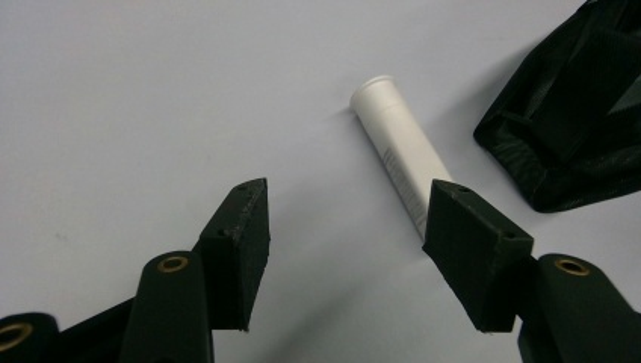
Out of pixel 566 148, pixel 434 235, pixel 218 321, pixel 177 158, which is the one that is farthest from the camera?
pixel 177 158

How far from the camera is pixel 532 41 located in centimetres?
22.0

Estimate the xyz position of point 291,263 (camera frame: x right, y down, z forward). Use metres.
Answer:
(-0.013, 0.038, 0.150)

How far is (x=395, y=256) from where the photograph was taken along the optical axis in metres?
0.153

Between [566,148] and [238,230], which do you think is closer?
[238,230]

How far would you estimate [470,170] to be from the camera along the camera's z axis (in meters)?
0.173

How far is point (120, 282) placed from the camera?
144 millimetres

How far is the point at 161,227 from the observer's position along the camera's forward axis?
155mm

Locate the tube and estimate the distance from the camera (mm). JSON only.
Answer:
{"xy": [398, 155], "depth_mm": 153}

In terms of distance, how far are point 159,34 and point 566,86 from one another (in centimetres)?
22.5

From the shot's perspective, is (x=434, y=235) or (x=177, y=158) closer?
(x=434, y=235)

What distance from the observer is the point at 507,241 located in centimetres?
6.8

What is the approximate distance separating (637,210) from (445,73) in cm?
12.3

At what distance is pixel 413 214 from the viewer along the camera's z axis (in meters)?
0.155

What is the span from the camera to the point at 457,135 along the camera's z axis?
0.183 m

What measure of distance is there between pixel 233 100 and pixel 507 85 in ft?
0.473

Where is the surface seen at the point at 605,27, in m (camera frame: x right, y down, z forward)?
(0.108, -0.058, 0.122)
